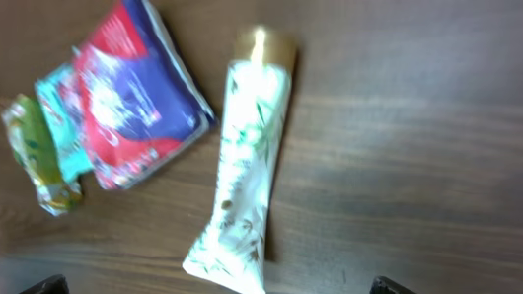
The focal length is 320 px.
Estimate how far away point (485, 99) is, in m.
0.206
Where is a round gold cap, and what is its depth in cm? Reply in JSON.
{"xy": [264, 45], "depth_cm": 22.7}
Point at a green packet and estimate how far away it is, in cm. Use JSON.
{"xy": [58, 193], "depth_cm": 36.8}
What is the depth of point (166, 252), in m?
0.346
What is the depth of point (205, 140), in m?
0.307
